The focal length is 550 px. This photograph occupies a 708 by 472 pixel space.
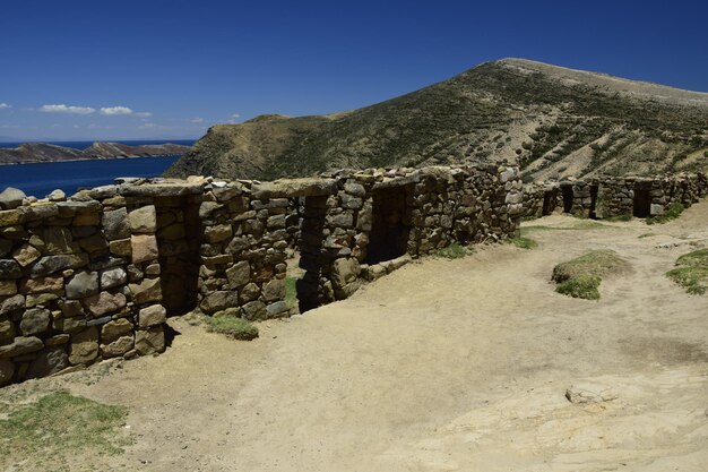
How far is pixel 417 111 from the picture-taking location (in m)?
60.1

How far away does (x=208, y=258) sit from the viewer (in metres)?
10.5

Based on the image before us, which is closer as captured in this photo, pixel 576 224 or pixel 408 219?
pixel 408 219

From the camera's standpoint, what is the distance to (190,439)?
23.2ft

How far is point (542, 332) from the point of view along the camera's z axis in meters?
10.7

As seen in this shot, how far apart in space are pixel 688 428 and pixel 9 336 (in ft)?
27.9

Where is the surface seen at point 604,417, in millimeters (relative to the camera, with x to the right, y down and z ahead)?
(2896, 2092, 6324)

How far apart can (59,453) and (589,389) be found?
6.67 meters

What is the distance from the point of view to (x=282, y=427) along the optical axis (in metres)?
7.54

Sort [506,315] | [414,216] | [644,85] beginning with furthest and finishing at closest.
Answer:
1. [644,85]
2. [414,216]
3. [506,315]

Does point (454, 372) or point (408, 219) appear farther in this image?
point (408, 219)

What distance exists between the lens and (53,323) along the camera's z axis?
26.6 ft

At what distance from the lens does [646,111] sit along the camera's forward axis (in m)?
46.4

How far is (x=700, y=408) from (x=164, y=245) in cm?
885

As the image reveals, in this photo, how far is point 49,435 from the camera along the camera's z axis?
6.72m

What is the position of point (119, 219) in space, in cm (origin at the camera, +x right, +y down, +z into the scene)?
(-368, -27, 858)

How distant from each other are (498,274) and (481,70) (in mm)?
57563

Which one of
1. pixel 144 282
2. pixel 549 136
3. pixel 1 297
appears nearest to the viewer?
pixel 1 297

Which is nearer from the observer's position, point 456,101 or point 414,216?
point 414,216

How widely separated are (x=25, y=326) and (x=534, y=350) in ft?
27.1

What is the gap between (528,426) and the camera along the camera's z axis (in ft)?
21.6

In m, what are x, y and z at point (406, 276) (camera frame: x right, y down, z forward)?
(1.40, 1.08, 14.53)

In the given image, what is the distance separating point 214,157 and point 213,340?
58.9m
